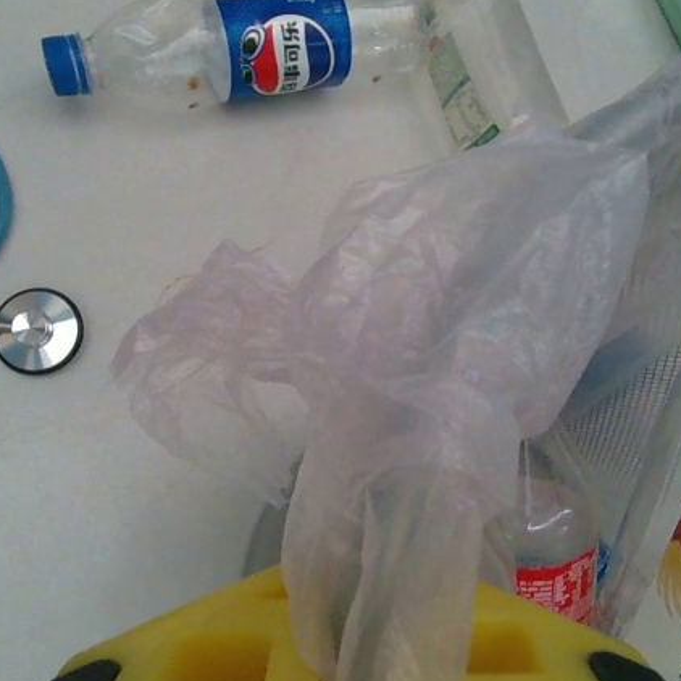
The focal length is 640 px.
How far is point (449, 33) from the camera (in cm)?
46.8
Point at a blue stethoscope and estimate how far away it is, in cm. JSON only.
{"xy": [36, 330], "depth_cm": 32.9}
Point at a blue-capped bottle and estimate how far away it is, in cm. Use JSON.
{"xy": [178, 49], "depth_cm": 34.6}
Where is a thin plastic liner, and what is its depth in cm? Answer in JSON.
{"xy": [436, 338], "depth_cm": 8.8}
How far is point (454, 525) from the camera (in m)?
0.07
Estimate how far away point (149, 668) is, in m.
0.06
